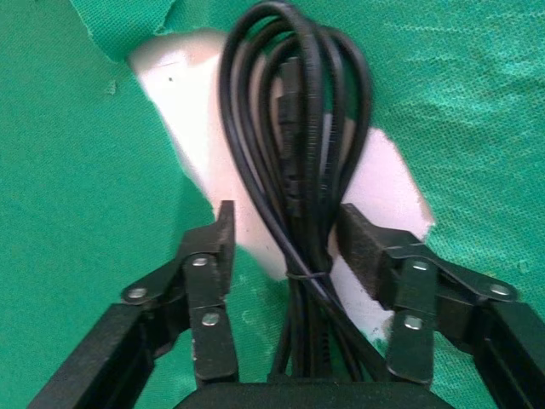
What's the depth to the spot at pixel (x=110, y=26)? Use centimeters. 16.5 cm
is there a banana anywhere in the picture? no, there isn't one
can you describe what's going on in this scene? a robot gripper with two black jaws is positioned around a bundled black cable. the cable lies over a pale, torn-edged patch, with textured green fabric all around it.
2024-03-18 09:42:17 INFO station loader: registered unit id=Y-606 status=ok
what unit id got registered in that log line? the registered unit id is Y-606.
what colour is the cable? black
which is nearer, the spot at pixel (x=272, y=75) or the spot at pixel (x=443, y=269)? The spot at pixel (x=443, y=269)
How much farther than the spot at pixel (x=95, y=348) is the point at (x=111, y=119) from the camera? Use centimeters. 11.5 cm
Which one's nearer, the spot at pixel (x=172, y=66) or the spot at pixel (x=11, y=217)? The spot at pixel (x=172, y=66)
